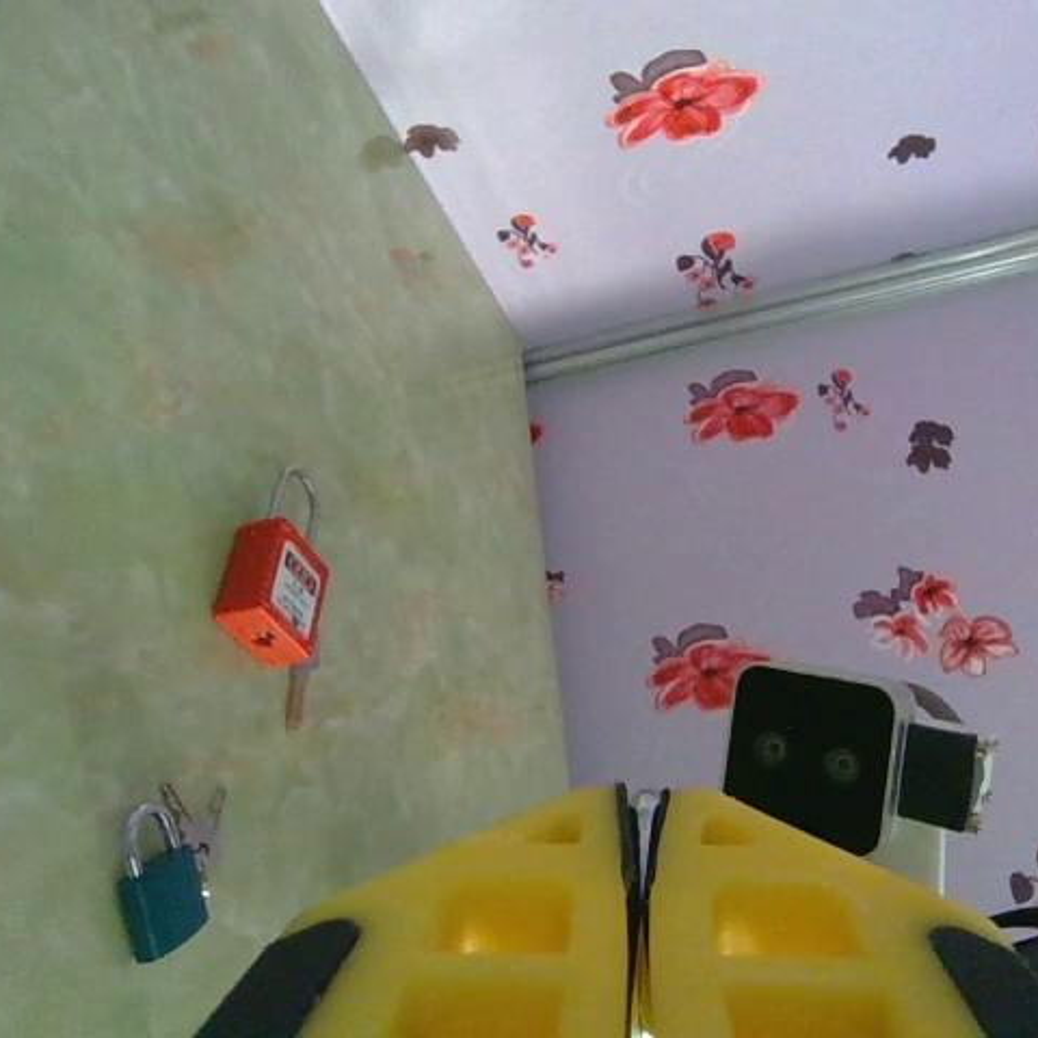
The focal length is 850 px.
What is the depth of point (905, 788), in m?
0.206
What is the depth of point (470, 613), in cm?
58.4
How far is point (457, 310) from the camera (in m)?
0.706
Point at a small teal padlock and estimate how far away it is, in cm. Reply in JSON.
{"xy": [163, 902], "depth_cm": 24.7}
